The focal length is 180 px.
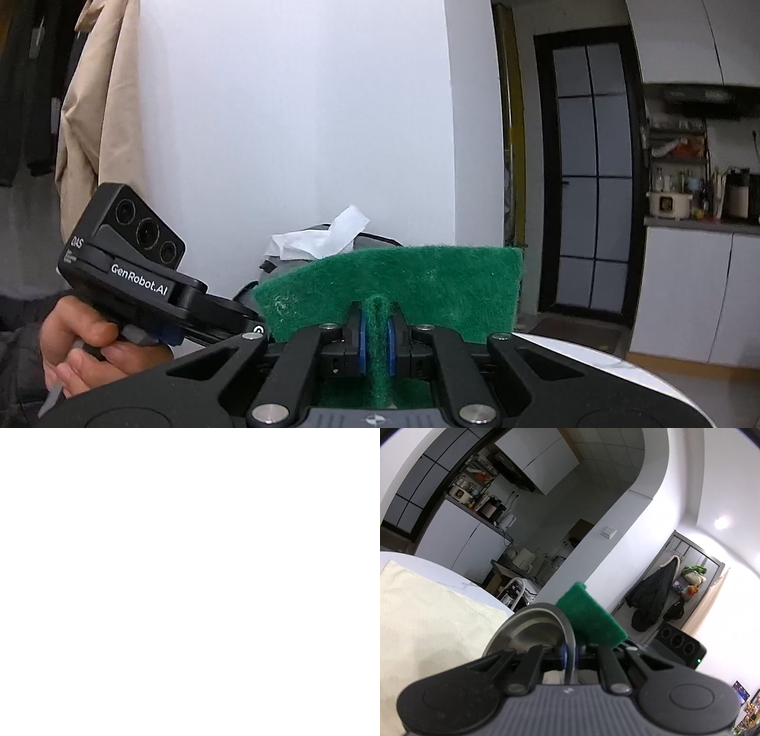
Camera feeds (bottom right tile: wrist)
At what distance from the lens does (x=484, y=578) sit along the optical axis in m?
1.942

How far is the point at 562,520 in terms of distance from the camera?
7.918ft

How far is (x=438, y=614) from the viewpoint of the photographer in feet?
0.768

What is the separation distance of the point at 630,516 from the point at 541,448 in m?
1.330

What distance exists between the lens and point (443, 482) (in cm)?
126.3

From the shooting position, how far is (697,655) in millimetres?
172

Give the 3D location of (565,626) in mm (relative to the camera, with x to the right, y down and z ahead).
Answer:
(-2, 23, 129)

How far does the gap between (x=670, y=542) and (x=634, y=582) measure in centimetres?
63.1

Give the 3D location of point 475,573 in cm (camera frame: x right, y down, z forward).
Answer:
(-107.4, -25.9, 182.4)

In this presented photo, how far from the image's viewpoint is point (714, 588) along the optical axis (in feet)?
3.946

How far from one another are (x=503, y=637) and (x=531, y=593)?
3.642 feet

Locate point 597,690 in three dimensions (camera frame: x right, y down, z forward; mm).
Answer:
(10, 33, 55)

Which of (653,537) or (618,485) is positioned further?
(618,485)

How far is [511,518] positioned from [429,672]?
2.102 m

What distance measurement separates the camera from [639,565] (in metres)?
1.510

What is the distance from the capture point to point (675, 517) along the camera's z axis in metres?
1.441

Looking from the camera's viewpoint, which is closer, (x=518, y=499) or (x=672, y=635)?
(x=672, y=635)

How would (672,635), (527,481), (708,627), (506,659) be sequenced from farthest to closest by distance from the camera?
1. (527,481)
2. (708,627)
3. (672,635)
4. (506,659)

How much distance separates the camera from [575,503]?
94.11 inches

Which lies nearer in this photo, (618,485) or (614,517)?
(614,517)

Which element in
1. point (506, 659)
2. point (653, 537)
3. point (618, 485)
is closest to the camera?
point (506, 659)

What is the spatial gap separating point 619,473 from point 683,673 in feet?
7.446

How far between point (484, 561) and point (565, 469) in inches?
58.88
